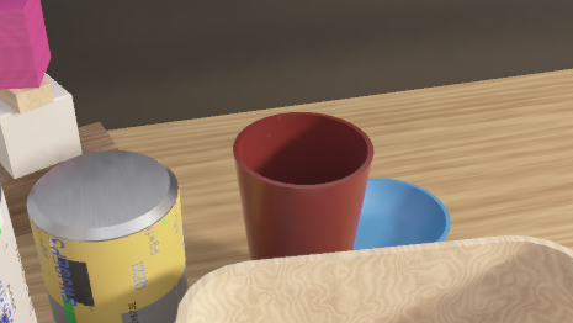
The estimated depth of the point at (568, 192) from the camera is 54.8 cm.
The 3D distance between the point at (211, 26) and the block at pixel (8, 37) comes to 26.7 cm.
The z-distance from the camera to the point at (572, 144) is 60.4 cm.
